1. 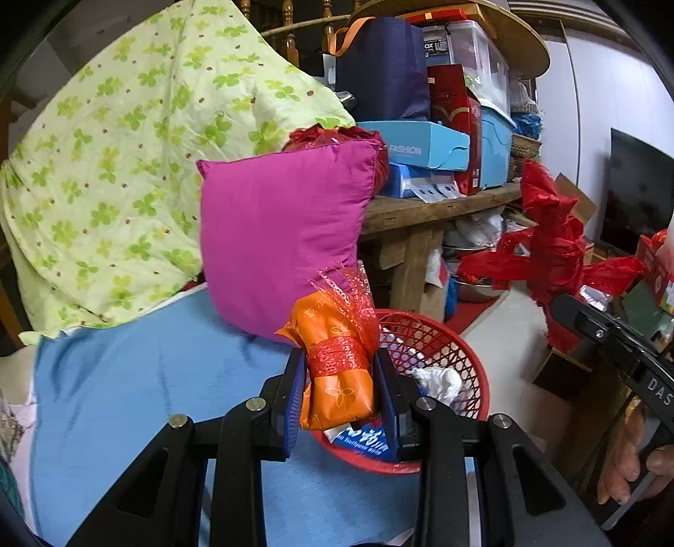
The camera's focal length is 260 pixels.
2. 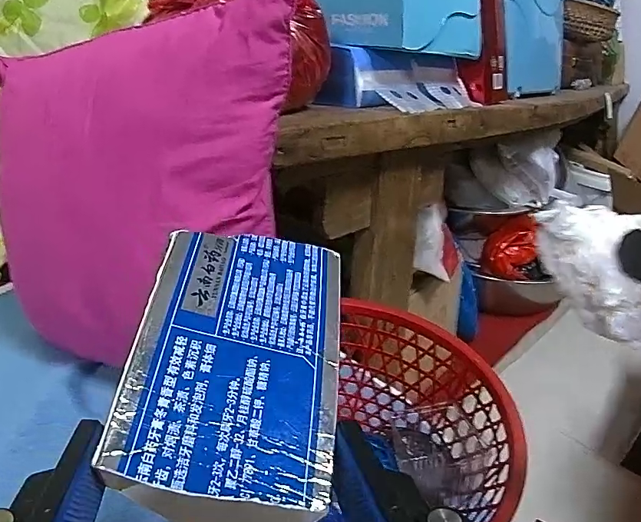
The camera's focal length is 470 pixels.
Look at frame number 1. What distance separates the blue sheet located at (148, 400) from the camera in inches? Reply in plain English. I'd estimate 14.9 inches.
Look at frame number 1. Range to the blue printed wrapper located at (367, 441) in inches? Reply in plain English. Depth: 8.0 inches.
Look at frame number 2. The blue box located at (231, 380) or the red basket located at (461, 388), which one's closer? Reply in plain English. It looks like the blue box is nearer.
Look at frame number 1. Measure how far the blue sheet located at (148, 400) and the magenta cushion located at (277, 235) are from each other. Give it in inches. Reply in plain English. Roughly 16.3 inches.
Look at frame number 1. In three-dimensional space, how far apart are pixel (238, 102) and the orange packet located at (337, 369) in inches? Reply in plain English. Roughly 28.5 inches.
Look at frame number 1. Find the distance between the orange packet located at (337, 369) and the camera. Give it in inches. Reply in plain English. 4.1 inches, roughly.
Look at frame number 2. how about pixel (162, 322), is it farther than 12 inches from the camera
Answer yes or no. No
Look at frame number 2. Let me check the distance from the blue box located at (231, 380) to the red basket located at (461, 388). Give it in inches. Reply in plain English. Roughly 10.5 inches in a straight line.
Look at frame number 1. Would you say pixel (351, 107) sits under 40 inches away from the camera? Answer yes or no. Yes
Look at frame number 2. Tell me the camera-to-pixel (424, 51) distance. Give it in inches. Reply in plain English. Estimated at 22.3 inches.
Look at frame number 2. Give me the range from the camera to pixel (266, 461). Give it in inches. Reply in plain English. The camera is 4.0 inches from pixel (266, 461).
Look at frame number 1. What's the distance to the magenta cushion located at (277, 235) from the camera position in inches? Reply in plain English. About 14.8 inches from the camera.
